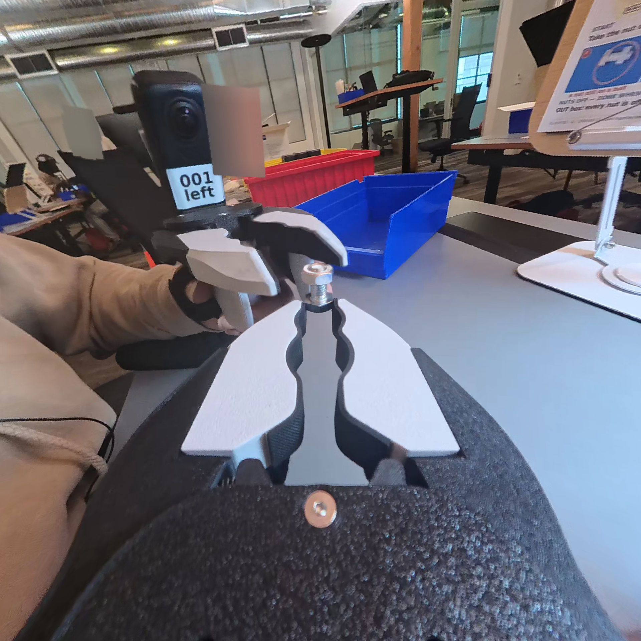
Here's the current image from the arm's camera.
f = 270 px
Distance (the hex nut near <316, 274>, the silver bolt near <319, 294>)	10 mm
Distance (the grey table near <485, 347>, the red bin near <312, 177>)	727 mm
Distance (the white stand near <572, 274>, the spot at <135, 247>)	4746 mm
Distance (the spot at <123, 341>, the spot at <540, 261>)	588 mm
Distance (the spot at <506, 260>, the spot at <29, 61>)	7792 mm
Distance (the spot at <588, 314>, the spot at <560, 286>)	56 mm
